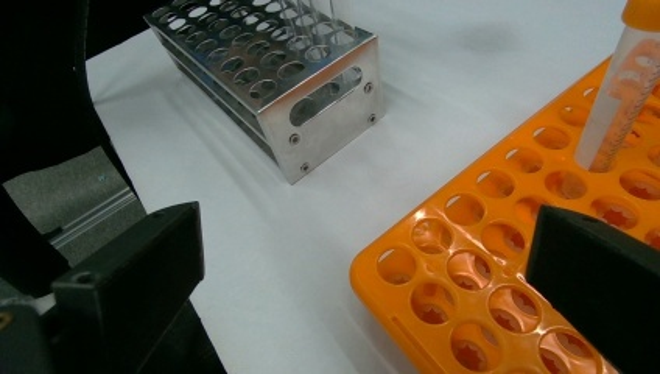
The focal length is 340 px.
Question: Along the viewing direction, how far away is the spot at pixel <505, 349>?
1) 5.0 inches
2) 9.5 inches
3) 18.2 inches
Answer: 1) 5.0 inches

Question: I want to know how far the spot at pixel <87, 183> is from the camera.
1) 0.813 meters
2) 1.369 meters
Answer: 2) 1.369 meters

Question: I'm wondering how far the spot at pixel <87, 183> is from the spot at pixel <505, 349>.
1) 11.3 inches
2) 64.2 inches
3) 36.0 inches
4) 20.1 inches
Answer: 2) 64.2 inches

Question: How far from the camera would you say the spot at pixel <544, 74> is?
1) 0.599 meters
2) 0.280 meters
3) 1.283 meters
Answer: 2) 0.280 meters

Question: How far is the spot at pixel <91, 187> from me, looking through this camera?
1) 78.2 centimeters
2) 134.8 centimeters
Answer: 2) 134.8 centimeters

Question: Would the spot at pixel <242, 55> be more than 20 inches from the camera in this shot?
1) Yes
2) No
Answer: 2) No

